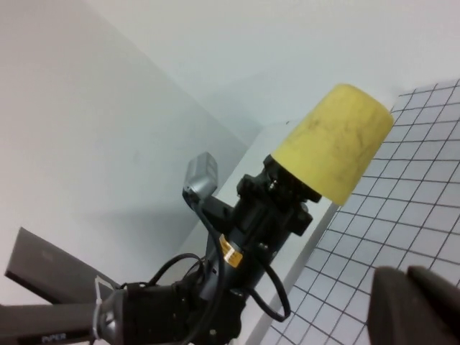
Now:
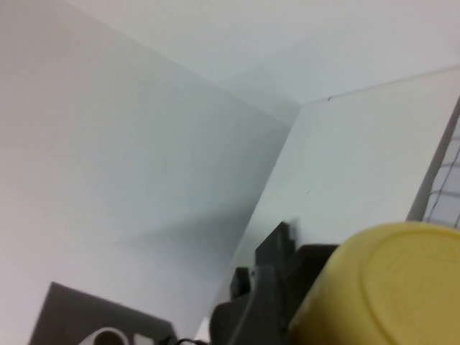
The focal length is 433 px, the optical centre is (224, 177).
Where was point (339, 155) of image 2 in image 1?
hidden
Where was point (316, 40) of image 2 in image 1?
[289, 66]
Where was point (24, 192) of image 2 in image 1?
[16, 140]
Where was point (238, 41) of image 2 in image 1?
[229, 56]
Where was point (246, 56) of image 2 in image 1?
[232, 71]
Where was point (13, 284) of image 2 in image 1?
out of view
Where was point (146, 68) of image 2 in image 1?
[144, 65]
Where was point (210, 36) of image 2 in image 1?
[207, 48]
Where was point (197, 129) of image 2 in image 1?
[175, 126]
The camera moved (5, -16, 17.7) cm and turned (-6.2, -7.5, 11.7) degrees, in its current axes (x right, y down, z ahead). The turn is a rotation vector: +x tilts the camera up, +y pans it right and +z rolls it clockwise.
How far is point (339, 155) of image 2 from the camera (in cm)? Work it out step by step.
In image 1: hidden, so can't triangulate
Depth by eye ≈ 89.8 cm
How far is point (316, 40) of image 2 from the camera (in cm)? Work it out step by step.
In image 1: (289, 66)
Lens distortion: small
Without the rotation = (289, 66) rotated by (6.2, 7.5, -11.7) degrees = (321, -7)
Parallax in y = -7 - 40 = -47 px
Pixels from centre = -7 - 177 = -184 px
Depth = (focal length · move down - pixels from centre · move ahead) / parallax = (433 · (-16) - (-184) · 17.7) / (-47) = (-6928 - (-3256.8)) / (-47) = -3671.2 / (-47) = 78.1 cm
